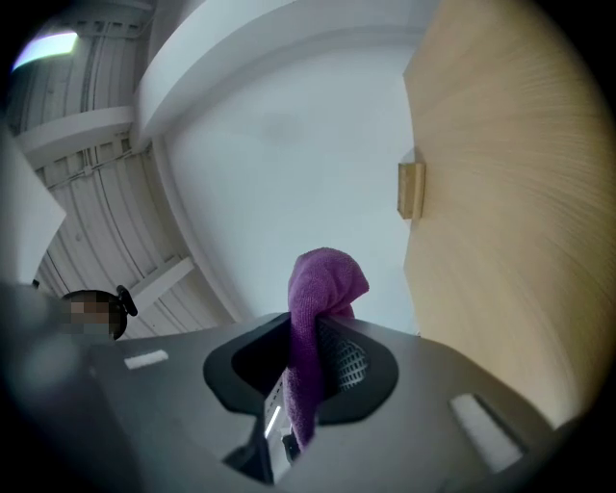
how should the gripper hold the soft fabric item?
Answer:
pinch a fold firmly, don't let it snag
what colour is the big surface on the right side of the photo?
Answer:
it's a light tan, wood-like colour.
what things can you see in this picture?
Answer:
there's a purple cloth held in a dark gripper, a pale wood-coloured surface, a small wooden block-like piece, a white wall, a ceiling with beams and a light, and part of a person's head.
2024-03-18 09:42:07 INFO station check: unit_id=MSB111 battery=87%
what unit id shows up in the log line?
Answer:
the unit id is MSB111.
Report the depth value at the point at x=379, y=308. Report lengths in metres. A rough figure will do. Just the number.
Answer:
0.99
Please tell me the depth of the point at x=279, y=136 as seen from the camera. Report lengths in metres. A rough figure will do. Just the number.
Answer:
0.64
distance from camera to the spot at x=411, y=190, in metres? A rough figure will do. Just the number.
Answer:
0.49
